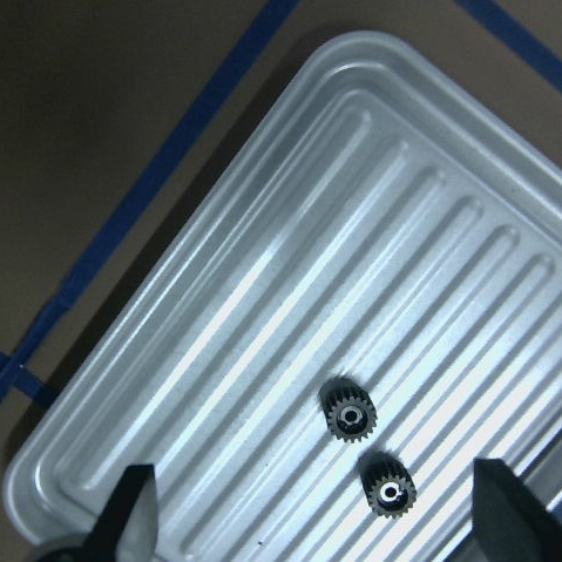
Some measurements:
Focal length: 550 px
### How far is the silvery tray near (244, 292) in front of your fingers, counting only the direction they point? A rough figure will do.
8 cm

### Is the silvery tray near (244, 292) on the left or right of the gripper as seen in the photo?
left

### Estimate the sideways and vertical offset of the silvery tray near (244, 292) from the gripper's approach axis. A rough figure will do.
left 2 cm, up 4 cm

